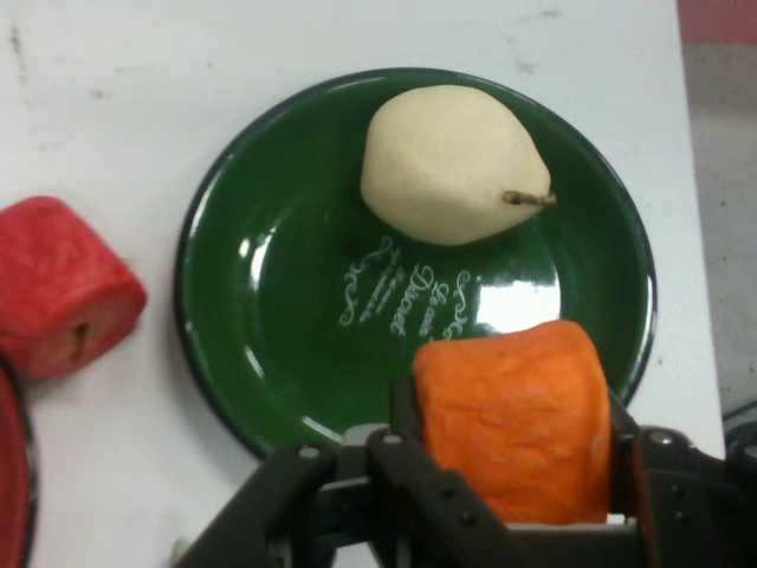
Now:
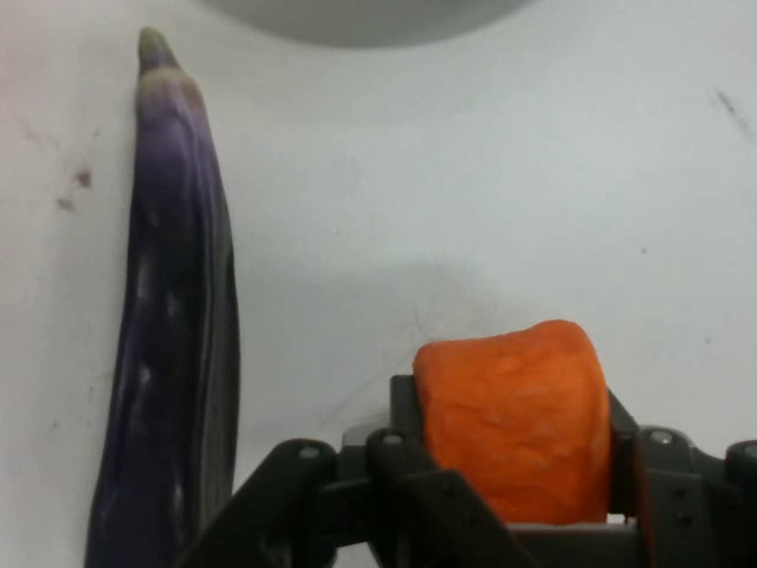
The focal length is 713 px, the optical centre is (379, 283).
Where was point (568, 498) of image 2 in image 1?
moved
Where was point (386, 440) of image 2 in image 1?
on the gripper
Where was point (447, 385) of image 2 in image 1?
moved
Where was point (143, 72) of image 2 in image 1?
out of view
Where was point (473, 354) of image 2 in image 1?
moved
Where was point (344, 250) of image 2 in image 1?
out of view
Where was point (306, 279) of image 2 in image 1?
out of view
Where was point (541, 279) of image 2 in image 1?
out of view
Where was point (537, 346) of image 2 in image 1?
moved
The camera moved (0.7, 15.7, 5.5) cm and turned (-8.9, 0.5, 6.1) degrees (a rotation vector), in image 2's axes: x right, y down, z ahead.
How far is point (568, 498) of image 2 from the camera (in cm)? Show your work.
In image 1: it moved, so can't triangulate
Depth by eye ≈ 14.4 cm
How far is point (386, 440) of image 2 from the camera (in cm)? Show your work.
In image 1: it moves with the camera, so can't triangulate
Depth by eye ≈ 13.4 cm
